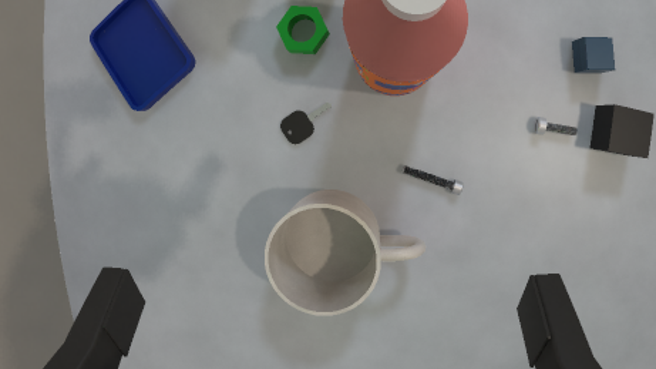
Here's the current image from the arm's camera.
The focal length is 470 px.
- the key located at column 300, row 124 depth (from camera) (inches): 16.2
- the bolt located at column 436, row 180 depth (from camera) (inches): 15.7
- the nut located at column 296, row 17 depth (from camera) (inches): 15.3
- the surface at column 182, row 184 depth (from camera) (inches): 17.0
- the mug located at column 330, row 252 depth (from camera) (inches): 16.6
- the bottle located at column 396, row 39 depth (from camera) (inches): 8.6
